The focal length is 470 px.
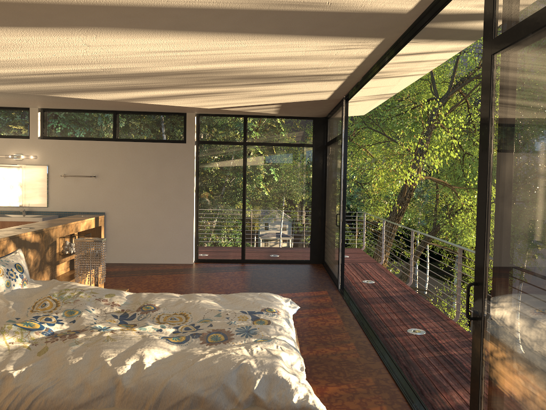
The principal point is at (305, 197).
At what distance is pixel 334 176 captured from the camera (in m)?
6.85

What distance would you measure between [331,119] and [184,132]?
97.3 inches

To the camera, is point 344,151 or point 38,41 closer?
point 38,41

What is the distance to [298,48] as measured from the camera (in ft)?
11.0

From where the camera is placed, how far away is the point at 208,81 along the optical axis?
13.2 ft

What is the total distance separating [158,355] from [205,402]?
391 mm

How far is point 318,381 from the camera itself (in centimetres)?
335

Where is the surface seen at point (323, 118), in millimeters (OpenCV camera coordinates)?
(295, -1344, 7960)

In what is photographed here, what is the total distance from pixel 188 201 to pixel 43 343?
5.50 m

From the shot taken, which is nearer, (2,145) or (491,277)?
(491,277)

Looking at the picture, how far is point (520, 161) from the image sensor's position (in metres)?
1.76

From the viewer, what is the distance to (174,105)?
16.3 feet

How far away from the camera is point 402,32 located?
3314 mm

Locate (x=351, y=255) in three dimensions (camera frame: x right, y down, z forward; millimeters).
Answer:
(860, 1096, 8995)

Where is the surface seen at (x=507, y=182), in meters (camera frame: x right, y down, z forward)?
(0.79, -0.06, 1.86)

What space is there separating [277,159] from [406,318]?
3871 millimetres

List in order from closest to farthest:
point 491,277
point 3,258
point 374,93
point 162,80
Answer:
1. point 491,277
2. point 3,258
3. point 162,80
4. point 374,93

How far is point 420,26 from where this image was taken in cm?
319

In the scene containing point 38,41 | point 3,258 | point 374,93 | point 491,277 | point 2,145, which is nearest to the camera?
point 491,277

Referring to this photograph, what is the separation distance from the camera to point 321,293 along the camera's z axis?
5.97 meters

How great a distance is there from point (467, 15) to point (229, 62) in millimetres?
1698

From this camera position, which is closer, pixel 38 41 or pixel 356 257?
pixel 38 41

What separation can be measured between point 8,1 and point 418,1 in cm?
205
